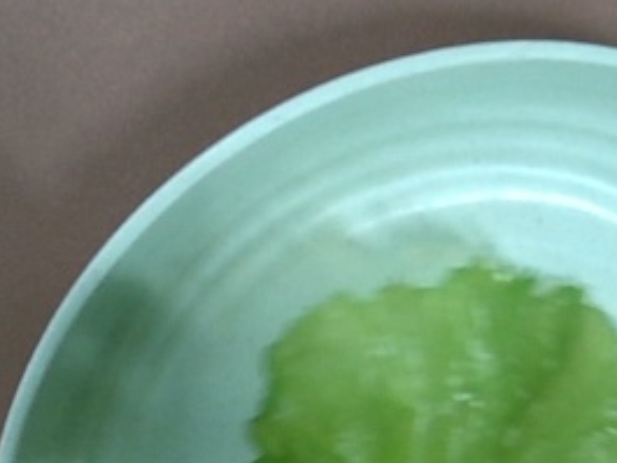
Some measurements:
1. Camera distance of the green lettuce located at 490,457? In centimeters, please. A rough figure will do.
15 cm, roughly.
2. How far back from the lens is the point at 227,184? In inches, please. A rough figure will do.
The depth is 6 in.
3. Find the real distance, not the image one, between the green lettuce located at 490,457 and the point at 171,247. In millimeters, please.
It's about 66 mm.
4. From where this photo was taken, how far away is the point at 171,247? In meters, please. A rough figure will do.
Roughly 0.16 m.
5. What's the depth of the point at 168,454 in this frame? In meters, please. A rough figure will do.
That's 0.18 m.
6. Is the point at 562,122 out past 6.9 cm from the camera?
Yes
